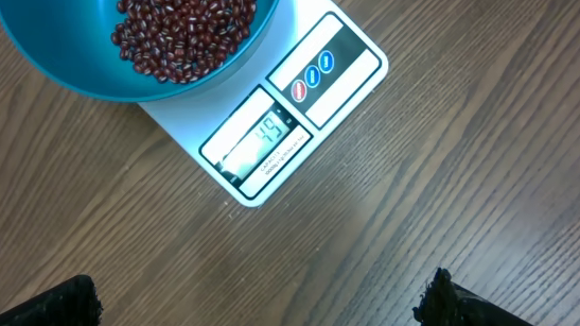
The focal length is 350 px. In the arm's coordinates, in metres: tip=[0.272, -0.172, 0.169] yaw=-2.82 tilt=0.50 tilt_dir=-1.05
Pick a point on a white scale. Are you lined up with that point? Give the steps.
White scale: pixel (250, 124)
Going straight down, the gripper lands at: (290, 224)
Gap right in the image ≈ -0.028 m
Gap up in the image ≈ 0.075 m
Image right, in the arm's axes = (cos(yaw), sin(yaw)) = (cos(-2.82), sin(-2.82)) = (-0.949, -0.316)
Image up, in the arm's axes = (-sin(yaw), cos(yaw)) = (0.316, -0.949)
Move = gap right × image right + gap up × image up = -0.028 × (-0.949, -0.316) + 0.075 × (0.316, -0.949) = (0.050, -0.062) m
Goal = tip + move = (0.272, -0.172) + (0.050, -0.062) = (0.322, -0.234) m
Length of the move = √(0.050² + (-0.062)²) = 0.080 m
Lined up (within 0.02 m)? 0.080 ≥ 0.02, so no
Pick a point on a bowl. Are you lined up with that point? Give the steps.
Bowl: pixel (59, 17)
Going straight down, the gripper lands at: (290, 224)
Gap right in the image ≈ -0.148 m
Gap up in the image ≈ 0.139 m
Image right, in the arm's axes = (cos(yaw), sin(yaw)) = (cos(-2.82), sin(-2.82)) = (-0.949, -0.316)
Image up, in the arm's axes = (-sin(yaw), cos(yaw)) = (0.316, -0.949)
Move = gap right × image right + gap up × image up = -0.148 × (-0.949, -0.316) + 0.139 × (0.316, -0.949) = (0.184, -0.085) m
Goal = tip + move = (0.272, -0.172) + (0.184, -0.085) = (0.456, -0.257) m
Length of the move = √(0.184² + (-0.085)²) = 0.203 m
Lined up (within 0.02 m)? 0.203 ≥ 0.02, so no
